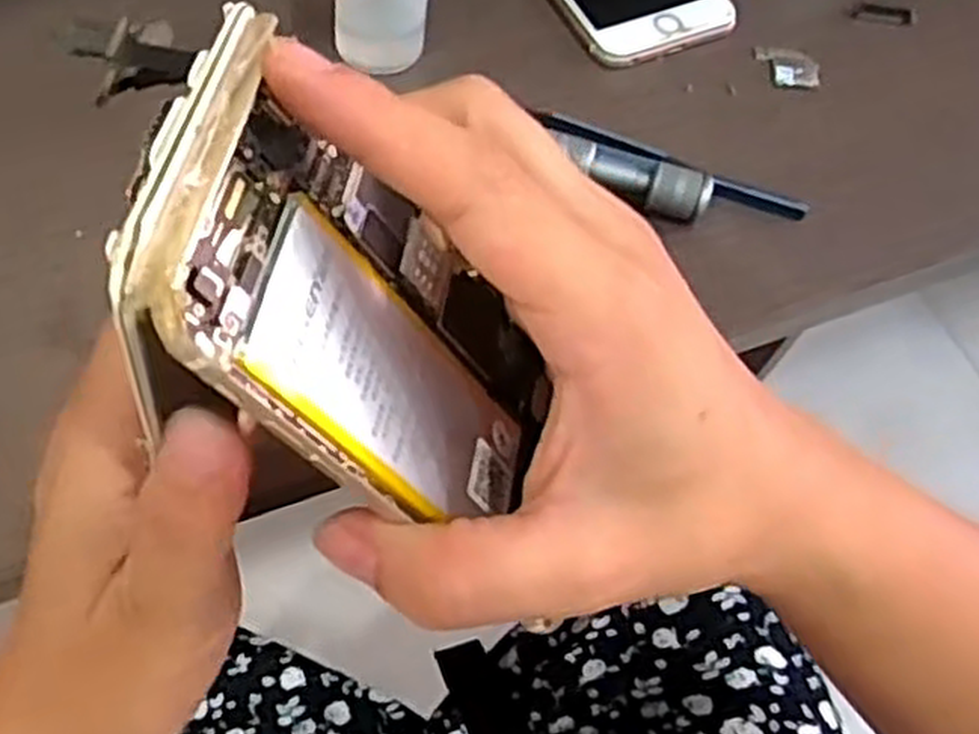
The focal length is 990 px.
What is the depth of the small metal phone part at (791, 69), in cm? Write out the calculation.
Opposite edges: (758, 61), (818, 63)
True span ~ 2.4 cm
Span in pixels = sqrt((818 - 758)**2 + (63 - 61)**2) = 60 px
Distance = focal length * true span / span in pixels = 990 * 2.4 / 60 = 39.6 cm
